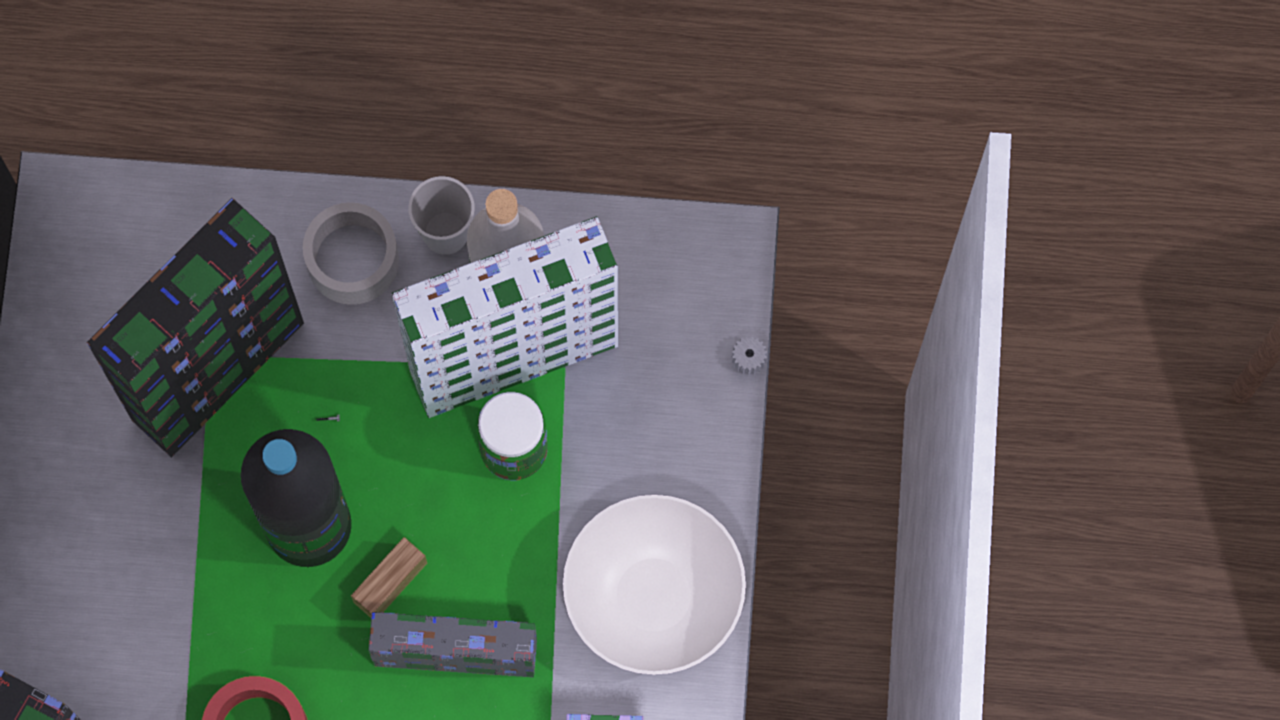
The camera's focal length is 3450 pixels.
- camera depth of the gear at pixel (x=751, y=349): 3.5 meters
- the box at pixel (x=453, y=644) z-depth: 3.4 meters
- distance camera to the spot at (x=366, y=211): 3.5 meters
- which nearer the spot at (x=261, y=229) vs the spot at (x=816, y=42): The spot at (x=261, y=229)
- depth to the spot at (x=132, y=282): 3.6 meters
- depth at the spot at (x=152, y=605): 3.5 meters
